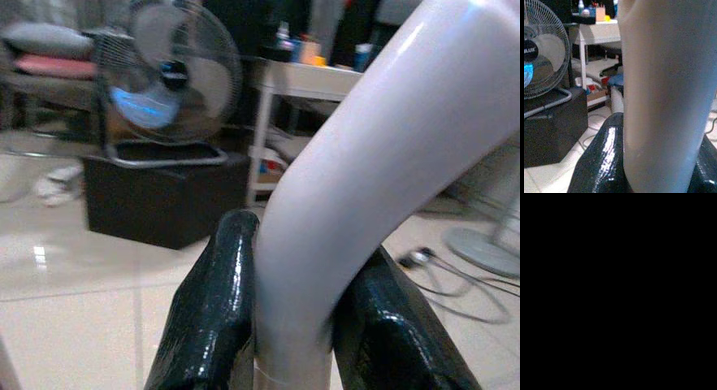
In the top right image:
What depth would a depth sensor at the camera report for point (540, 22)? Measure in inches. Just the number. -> 35.3
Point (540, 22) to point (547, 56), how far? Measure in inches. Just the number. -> 5.8
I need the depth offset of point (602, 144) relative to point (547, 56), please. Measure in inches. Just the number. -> -34.7
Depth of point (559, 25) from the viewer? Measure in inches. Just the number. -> 37.3
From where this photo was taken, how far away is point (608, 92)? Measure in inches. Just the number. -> 56.3
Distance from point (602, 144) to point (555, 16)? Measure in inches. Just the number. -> 39.0
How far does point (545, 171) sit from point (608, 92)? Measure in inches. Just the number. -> 25.8
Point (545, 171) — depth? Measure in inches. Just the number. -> 38.8
